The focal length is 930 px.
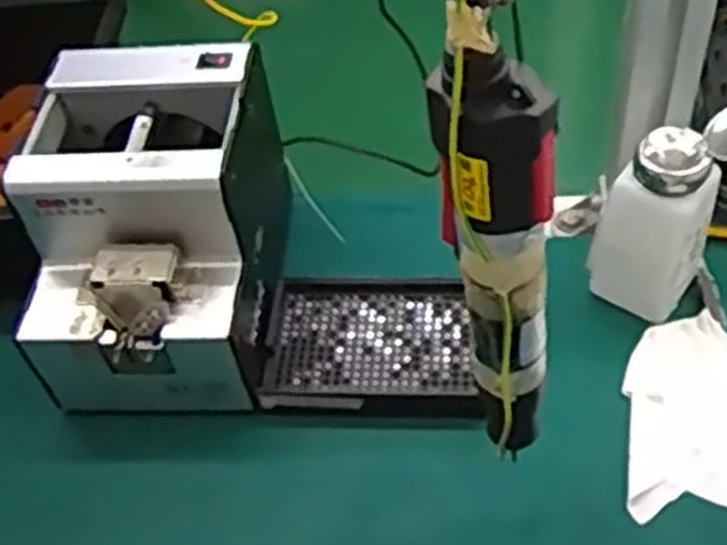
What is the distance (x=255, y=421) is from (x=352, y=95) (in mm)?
502

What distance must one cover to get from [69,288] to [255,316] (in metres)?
0.112

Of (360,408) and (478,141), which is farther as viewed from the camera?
(360,408)

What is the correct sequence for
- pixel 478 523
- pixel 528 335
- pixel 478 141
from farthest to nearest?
pixel 478 523, pixel 528 335, pixel 478 141

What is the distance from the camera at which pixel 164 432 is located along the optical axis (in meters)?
0.574

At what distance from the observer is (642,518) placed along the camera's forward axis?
49.4 centimetres

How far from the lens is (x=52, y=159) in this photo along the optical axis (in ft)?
1.750

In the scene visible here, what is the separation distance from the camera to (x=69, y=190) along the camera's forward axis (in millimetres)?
520

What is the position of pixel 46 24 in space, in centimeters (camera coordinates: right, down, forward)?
(-28.8, -22.5, 85.1)

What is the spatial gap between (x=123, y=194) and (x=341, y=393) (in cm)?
17.2

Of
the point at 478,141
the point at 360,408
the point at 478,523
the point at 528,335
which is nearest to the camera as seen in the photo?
the point at 478,141

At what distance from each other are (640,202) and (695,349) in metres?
0.105

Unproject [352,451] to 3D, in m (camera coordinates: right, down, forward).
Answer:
(-0.006, 0.104, 0.540)

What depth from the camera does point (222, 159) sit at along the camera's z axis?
0.512 m

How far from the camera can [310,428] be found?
55.5 cm

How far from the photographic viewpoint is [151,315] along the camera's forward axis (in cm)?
52.2

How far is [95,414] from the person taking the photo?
0.587 meters

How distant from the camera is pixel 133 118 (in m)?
0.568

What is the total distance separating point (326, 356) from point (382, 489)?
9.6 centimetres

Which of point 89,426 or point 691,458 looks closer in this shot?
point 691,458

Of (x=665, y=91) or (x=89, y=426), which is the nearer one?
(x=665, y=91)

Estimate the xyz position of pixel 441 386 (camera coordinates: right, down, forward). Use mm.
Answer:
(46, 68, 553)

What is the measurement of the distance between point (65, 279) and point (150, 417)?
0.325ft
